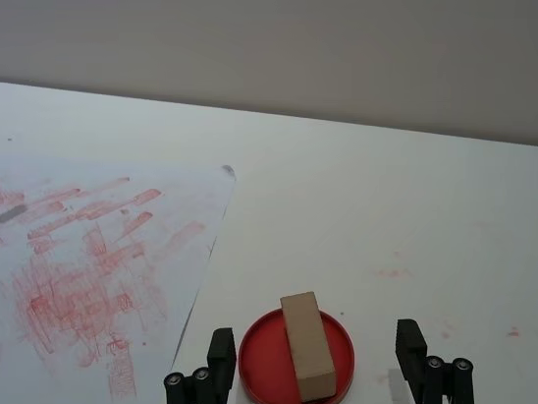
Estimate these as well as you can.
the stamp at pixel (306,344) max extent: 6cm
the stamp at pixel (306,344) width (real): 2cm
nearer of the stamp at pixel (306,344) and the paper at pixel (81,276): the stamp
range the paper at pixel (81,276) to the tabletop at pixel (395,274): 21cm
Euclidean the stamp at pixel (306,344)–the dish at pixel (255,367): 4cm
